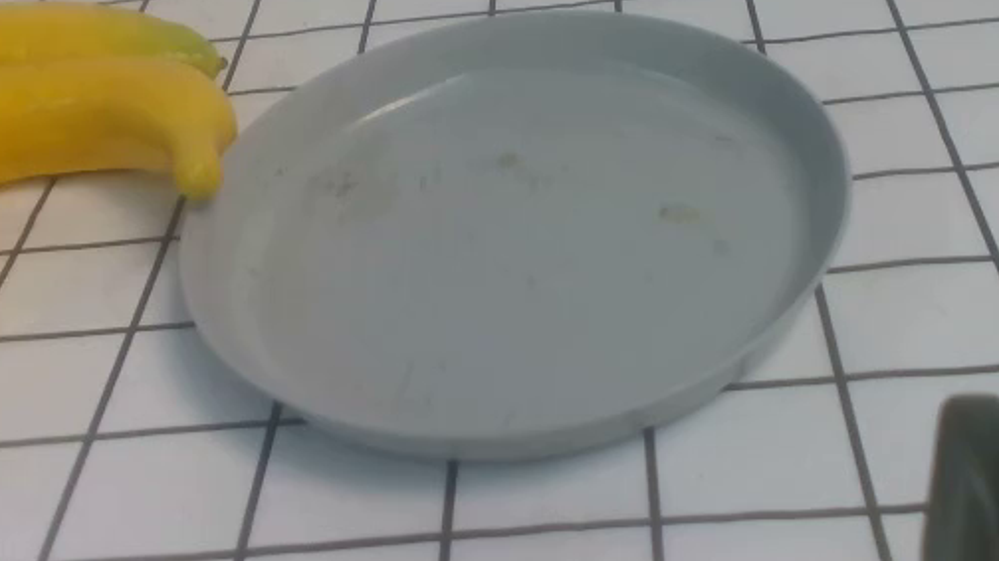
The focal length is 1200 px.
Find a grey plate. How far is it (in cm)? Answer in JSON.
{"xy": [516, 230], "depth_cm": 35.9}
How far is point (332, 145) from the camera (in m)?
0.399
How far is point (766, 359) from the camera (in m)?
0.310
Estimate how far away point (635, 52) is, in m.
0.409
